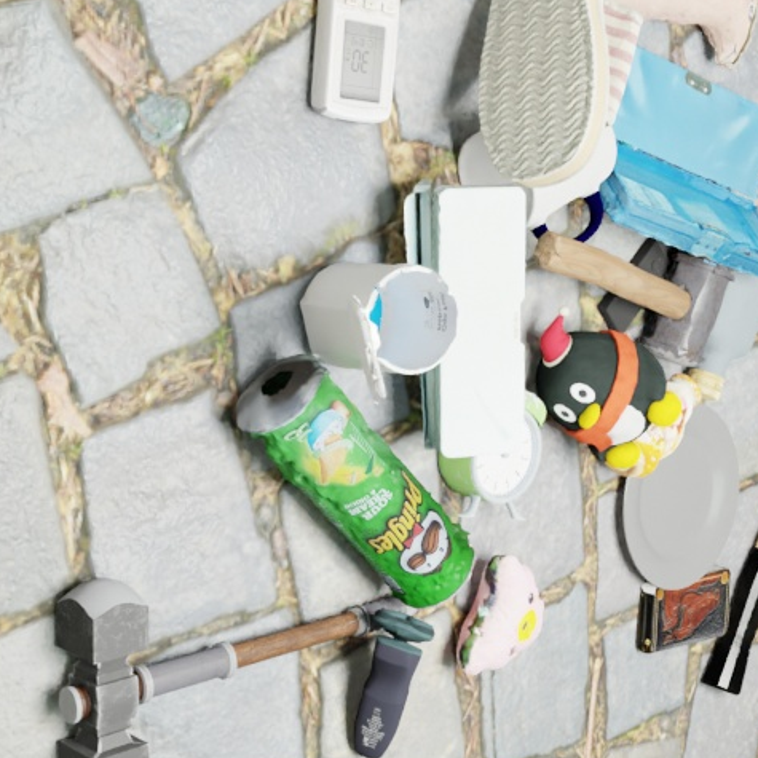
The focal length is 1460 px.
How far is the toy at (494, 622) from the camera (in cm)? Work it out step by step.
Edge pixels: (519, 558), (470, 676)
True span across the view: about 10.6 cm
Span in the image = sqrt((519 - 470)^2 + (676 - 558)^2) = 128 px
Depth = focal length * true span / span in the image = 1460 * 10.6 / 128 = 120.9 cm
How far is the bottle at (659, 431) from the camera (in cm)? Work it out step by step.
Edge pixels: (710, 375), (619, 475)
True span across the view: about 12.0 cm
Span in the image = sqrt((710 - 619)^2 + (475 - 375)^2) = 135 px
Depth = focal length * true span / span in the image = 1460 * 12.0 / 135 = 129.8 cm
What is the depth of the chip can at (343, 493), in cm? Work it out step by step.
Edge pixels: (258, 371), (457, 591)
True span across the view: about 21.3 cm
Span in the image = sqrt((457 - 258)^2 + (591 - 371)^2) = 297 px
Depth = focal length * true span / span in the image = 1460 * 21.3 / 297 = 104.7 cm
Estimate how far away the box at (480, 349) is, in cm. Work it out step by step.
Edge pixels: (466, 187), (463, 457)
True span across the view: about 20.1 cm
Span in the image = sqrt((466 - 463)^2 + (457 - 187)^2) = 270 px
Depth = focal length * true span / span in the image = 1460 * 20.1 / 270 = 108.7 cm
